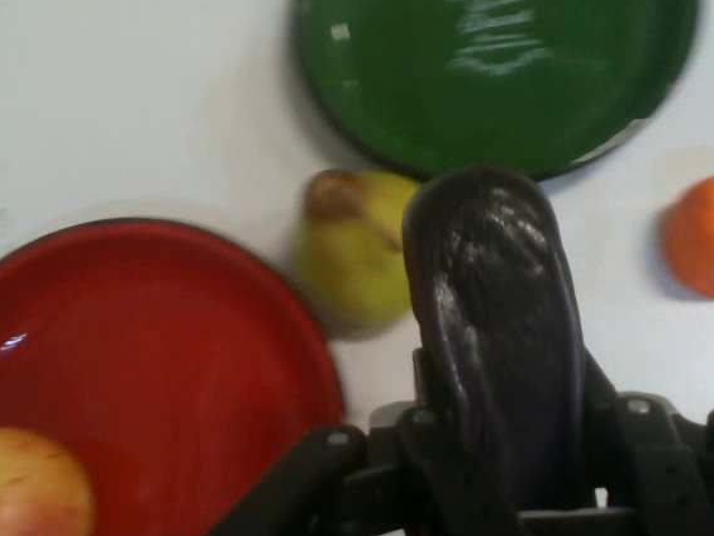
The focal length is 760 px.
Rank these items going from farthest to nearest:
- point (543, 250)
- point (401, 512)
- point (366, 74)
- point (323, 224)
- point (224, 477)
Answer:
point (366, 74)
point (224, 477)
point (323, 224)
point (543, 250)
point (401, 512)

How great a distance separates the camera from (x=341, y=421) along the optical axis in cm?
35.8

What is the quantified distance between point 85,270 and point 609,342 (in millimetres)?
280

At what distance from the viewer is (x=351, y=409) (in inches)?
15.56

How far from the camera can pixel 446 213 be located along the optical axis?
0.541 feet

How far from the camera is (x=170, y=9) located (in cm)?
47.2

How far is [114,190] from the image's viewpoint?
1.459 ft

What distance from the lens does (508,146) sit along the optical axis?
41.3cm

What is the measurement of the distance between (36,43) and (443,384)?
0.419 meters

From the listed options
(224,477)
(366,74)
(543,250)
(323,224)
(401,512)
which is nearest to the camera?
(401,512)

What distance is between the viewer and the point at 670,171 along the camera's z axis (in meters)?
0.409

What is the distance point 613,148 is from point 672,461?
0.304 m

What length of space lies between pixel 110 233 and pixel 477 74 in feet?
0.715

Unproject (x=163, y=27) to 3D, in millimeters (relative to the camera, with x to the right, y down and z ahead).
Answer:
(-118, -147, 470)

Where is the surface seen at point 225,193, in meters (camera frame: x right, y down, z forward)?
(-0.075, -0.043, 0.436)

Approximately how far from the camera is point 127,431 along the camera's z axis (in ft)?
1.332

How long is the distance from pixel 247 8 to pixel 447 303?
1.180ft

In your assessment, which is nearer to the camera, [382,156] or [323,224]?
[323,224]

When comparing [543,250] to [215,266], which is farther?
[215,266]

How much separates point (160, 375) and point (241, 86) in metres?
0.174

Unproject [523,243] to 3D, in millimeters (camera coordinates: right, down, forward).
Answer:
(35, -5, 162)

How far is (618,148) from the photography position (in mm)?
416

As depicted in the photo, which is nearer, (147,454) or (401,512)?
(401,512)
